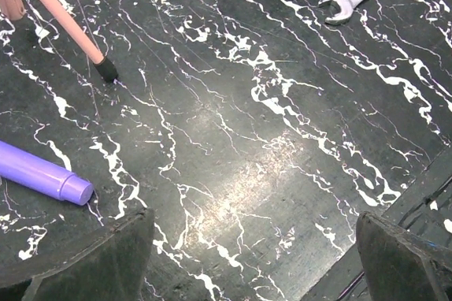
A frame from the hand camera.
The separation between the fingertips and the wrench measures 43.8 centimeters.
